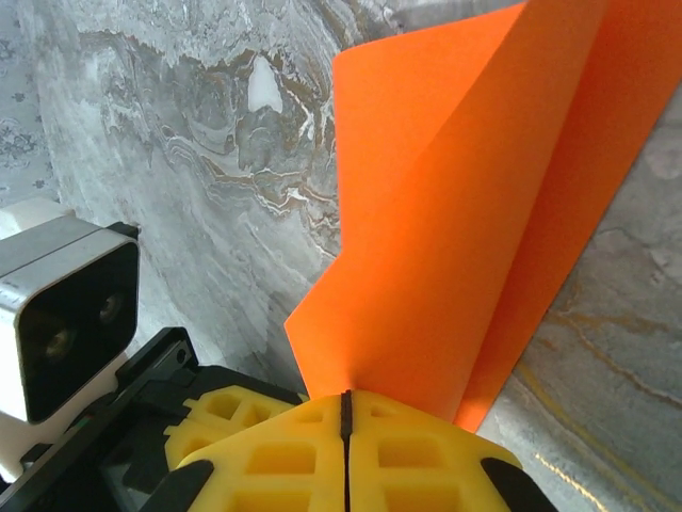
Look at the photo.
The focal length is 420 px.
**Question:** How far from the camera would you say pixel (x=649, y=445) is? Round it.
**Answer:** 0.07 meters

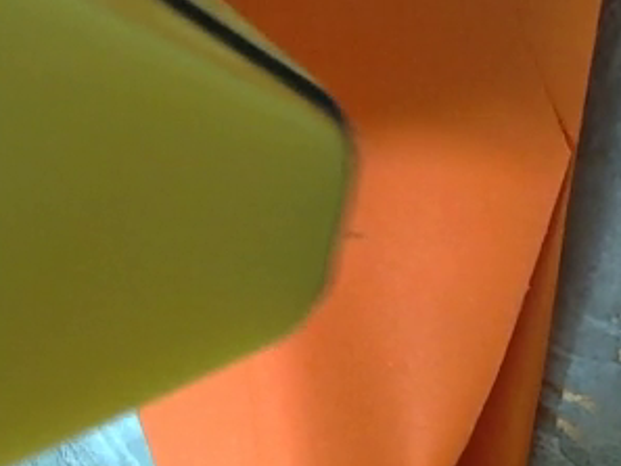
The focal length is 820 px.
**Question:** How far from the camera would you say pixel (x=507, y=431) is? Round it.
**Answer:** 0.08 meters

